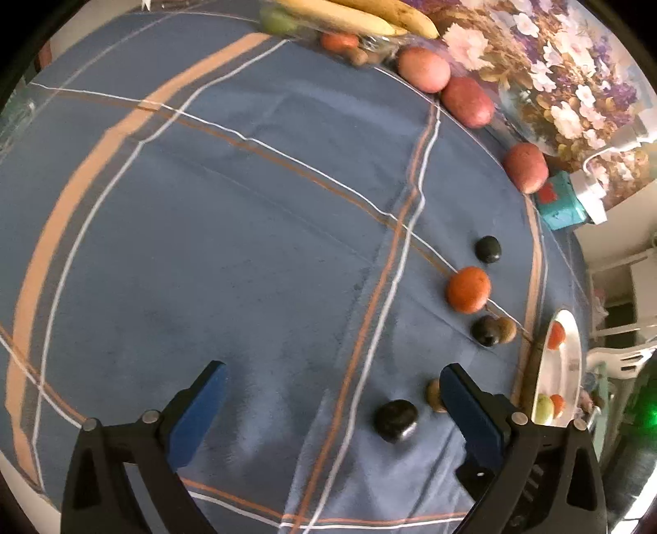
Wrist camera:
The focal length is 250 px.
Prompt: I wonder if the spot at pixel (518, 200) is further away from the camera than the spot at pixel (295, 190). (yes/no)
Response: yes

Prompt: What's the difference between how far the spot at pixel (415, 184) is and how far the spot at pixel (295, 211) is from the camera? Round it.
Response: approximately 4 cm

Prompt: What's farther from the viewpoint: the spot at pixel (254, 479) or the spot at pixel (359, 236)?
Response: the spot at pixel (359, 236)

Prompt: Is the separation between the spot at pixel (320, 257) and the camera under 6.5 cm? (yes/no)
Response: no

